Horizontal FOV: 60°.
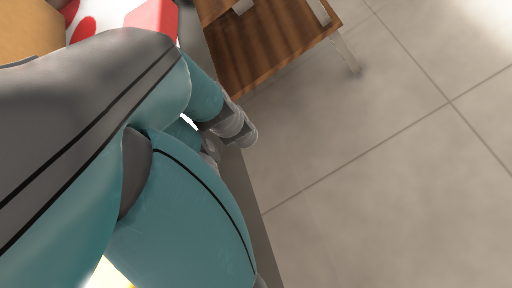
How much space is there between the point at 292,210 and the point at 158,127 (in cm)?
101.0

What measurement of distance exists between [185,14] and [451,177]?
0.77 meters

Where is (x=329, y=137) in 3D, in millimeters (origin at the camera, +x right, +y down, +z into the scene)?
(190, -17, 1151)

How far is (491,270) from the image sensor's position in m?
0.80

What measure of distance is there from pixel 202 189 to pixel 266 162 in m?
1.14

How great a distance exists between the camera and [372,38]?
123.7 centimetres

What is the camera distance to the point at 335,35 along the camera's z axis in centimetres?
109.6

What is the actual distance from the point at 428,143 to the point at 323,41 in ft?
1.64

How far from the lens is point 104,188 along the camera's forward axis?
0.07 m

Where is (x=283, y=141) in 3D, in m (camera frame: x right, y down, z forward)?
(0.076, -0.007, 1.231)

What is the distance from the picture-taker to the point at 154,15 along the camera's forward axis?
0.27m

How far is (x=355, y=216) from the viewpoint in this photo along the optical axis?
1.00 metres

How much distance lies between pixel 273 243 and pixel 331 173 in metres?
0.22

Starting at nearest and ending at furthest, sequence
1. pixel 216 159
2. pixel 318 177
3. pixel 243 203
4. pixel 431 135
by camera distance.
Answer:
pixel 216 159, pixel 243 203, pixel 431 135, pixel 318 177

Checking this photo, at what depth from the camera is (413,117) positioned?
1.04 meters

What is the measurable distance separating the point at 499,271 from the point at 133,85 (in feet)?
2.86

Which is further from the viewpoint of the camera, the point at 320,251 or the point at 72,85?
the point at 320,251

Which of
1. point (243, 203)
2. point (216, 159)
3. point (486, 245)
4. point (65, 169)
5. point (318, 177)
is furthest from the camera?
point (318, 177)

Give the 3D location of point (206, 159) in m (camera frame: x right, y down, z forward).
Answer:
(-0.019, 0.006, 0.173)

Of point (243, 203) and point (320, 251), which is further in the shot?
point (320, 251)

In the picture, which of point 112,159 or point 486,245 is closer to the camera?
point 112,159

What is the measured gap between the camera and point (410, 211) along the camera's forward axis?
93.9 centimetres

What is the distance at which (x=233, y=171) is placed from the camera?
0.765 ft
